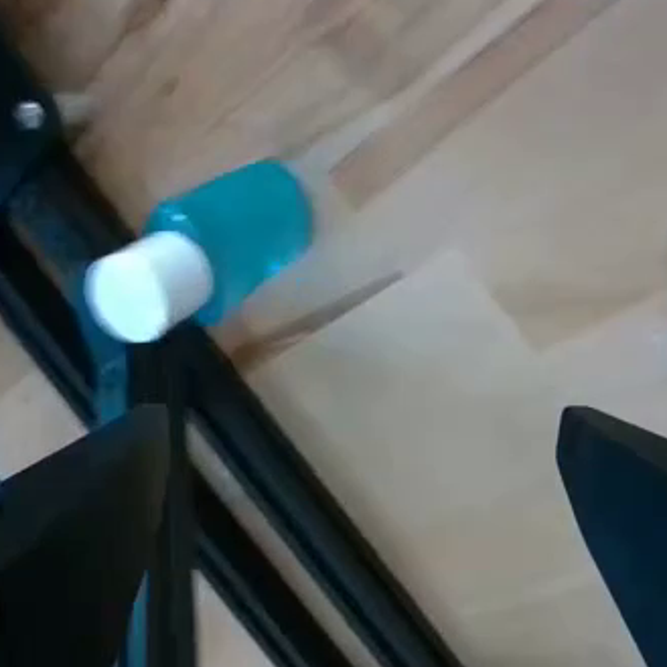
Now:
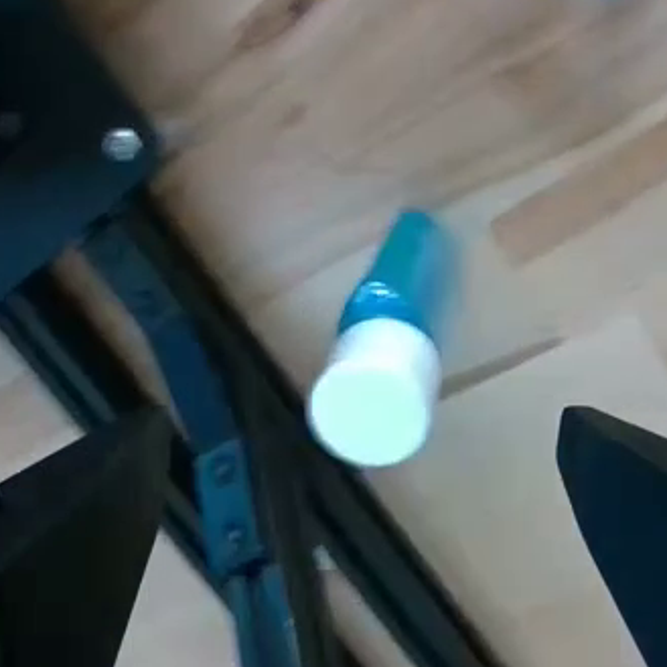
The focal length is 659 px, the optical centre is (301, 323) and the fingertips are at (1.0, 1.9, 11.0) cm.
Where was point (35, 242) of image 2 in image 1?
out of view
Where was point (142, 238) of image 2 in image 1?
[57, 193]
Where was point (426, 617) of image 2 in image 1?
[318, 531]
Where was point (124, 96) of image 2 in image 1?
[33, 75]
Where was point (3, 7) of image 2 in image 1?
out of view
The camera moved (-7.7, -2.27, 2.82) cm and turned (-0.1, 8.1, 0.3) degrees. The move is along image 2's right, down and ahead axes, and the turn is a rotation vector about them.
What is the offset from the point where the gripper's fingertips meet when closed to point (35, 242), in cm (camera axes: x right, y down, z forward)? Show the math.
Same point in image 1: out of view, so can't triangulate
Depth ≈ 20.7 cm
Right of the camera = (x − centre x) × depth ÷ focal length = (35 − 301) × 20.7 ÷ 659 = -8.4 cm
Down from the camera = (y − centre y) × depth ÷ focal length = (242 − 323) × 20.7 ÷ 659 = -2.5 cm
From the fingertips = (right, down, depth) − fingertips = (-8.4, -2.5, 20.7) − (1.0, 1.9, 11.0) = (-9.4, -4.4, 9.7) cm
If I closed now, would that point be between the fingertips? no
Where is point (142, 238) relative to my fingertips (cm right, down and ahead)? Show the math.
Same point in image 1: (57, 193)
Lens distortion: small
With the camera's turn undone = (57, 193) rotated by (0.1, -8.1, -0.3) degrees = (-56, 185)
Parallax in x = -56 − 142 = -198 px
Pixels from centre = -56 − 301 = -357 px
Depth = (focal length × move right − pixels from centre × move ahead) ÷ parallax = (659 × (-7.7) − (-357) × 2.82) ÷ (-198) = (-5074.3 − (-1006.74)) ÷ (-198) = -4067.56 ÷ (-198) = 20.5 cm
Right of the camera = (x − centre x) × depth ÷ focal length = (142 − 301) × 20.5 ÷ 659 = -4.9 cm
Down from the camera = (y − centre y) × depth ÷ focal length = (238 − 323) × 20.5 ÷ 659 = -2.6 cm
From the fingertips = (right, down, depth) − fingertips = (-4.9, -2.6, 20.5) − (1.0, 1.9, 11.0) = (-5.9, -4.5, 9.5) cm
If I closed now, would that point be between the fingertips? no
